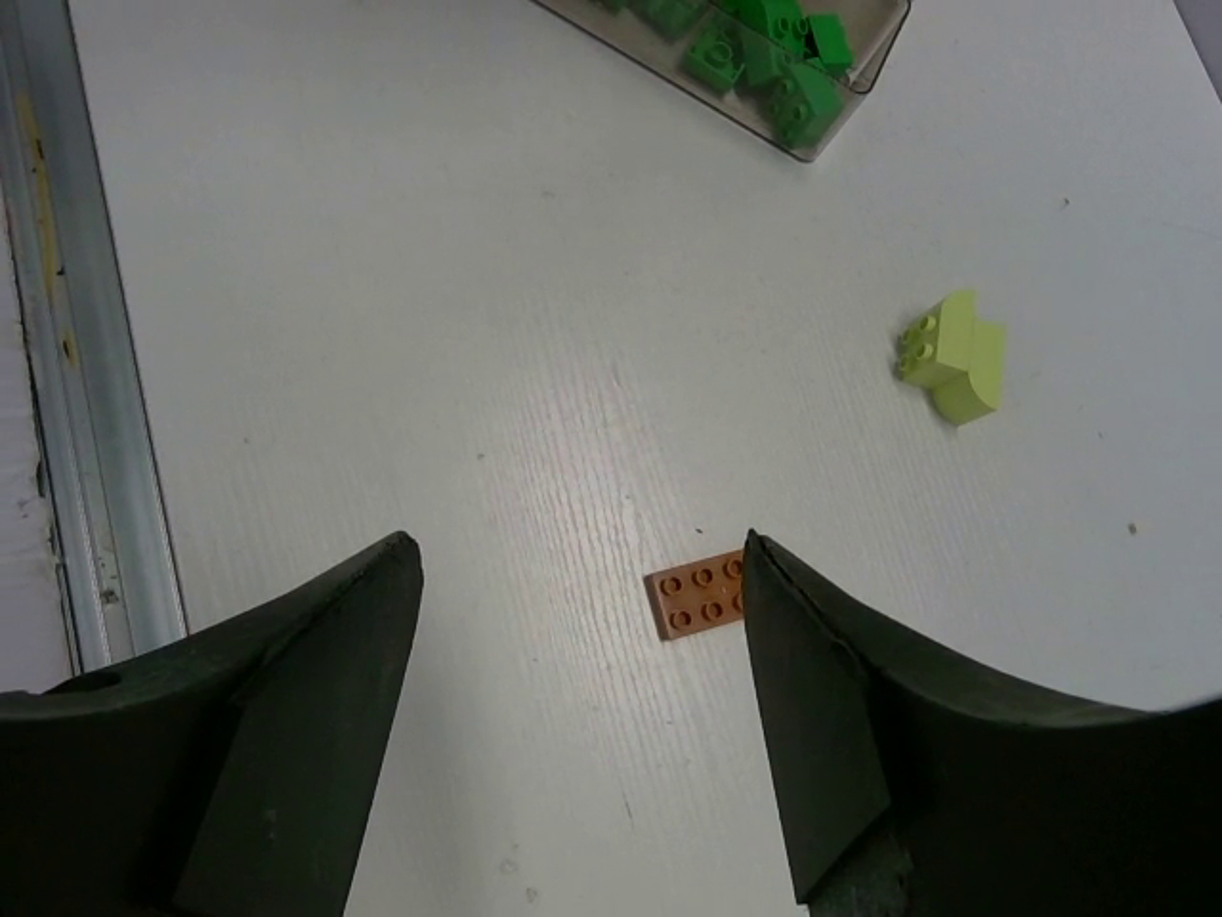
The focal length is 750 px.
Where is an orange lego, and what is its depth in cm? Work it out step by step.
Location: (694, 597)
Endpoints: (692, 564), (709, 627)
Apparent span = √((709 - 692)² + (627 - 564)²) = 65 px
Actual span ≈ 3.0 cm
Depth = focal length · actual span / apparent span = 750 · 3.0 / 65 = 34.6 cm
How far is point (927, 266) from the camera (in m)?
0.43
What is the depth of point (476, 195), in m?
0.38
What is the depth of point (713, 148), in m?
0.42
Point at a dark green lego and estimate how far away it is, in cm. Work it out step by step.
Location: (804, 106)
Endpoints: (774, 129), (828, 75)
Apparent span = √((828 - 774)² + (129 - 75)²) = 76 px
Actual span ≈ 4.1 cm
Depth = focal length · actual span / apparent span = 750 · 4.1 / 76 = 40.5 cm
